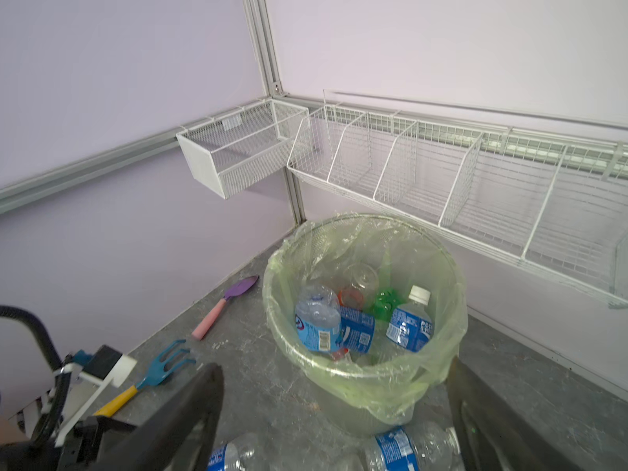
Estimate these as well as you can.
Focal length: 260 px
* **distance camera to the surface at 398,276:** 48.5 cm
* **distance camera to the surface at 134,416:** 56.6 cm
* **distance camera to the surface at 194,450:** 9.0 cm
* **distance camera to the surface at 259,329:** 66.0 cm
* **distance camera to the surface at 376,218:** 44.7 cm
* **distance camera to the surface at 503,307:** 55.7 cm
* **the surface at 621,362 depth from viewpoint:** 44.0 cm
